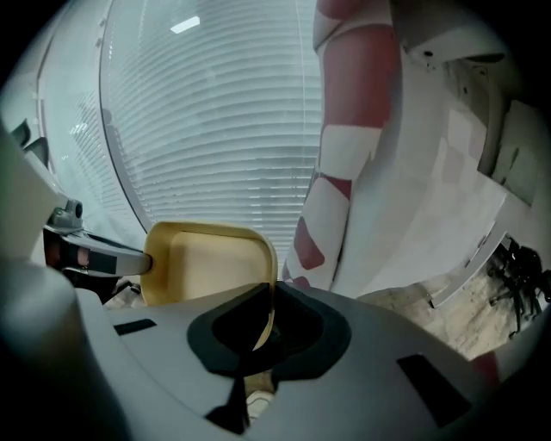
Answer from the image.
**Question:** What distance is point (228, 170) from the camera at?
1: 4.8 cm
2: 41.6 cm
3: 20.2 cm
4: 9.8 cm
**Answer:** 2

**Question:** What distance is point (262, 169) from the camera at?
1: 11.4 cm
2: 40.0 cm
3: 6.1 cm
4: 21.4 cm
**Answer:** 2

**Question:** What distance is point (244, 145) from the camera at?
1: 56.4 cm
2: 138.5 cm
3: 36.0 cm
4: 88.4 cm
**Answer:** 3

